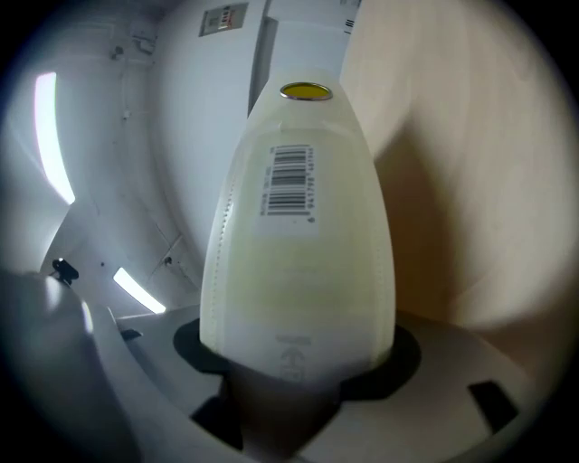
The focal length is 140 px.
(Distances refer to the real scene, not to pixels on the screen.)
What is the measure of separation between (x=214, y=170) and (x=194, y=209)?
34.62 inches

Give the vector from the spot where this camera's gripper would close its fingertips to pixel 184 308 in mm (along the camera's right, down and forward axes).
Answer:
(-2641, 1872, 2486)

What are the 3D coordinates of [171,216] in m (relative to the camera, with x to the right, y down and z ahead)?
(-2.314, -0.282, 2.136)

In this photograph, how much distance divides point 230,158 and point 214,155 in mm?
220

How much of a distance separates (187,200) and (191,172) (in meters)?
0.540

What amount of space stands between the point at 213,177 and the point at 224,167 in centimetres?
23.8

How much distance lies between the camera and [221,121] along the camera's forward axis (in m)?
1.229

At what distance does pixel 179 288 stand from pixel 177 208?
206.1 cm

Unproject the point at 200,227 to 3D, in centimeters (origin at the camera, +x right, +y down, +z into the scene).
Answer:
(-172.6, -7.1, 231.9)

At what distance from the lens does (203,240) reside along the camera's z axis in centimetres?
255.4

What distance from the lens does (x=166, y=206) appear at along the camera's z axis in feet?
6.493

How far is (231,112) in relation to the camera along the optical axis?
1.171 meters

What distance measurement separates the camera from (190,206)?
2015 mm

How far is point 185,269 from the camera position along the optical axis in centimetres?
272.0

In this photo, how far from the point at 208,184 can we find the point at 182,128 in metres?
0.846

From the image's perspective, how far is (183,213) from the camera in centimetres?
212.0

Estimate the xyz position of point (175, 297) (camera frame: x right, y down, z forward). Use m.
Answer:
(-2.762, 1.605, 2.502)

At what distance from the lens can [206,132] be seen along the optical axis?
1298 mm

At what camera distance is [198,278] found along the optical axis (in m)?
3.257
